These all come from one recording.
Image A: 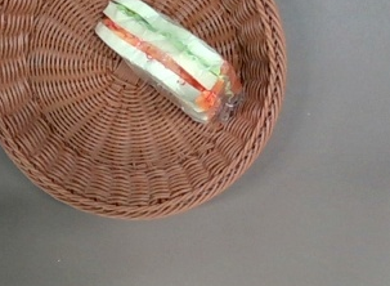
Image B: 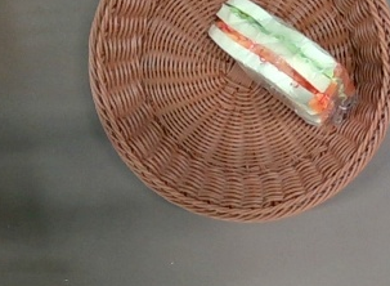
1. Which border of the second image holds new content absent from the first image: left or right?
left
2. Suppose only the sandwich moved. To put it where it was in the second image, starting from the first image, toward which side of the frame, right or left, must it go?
right
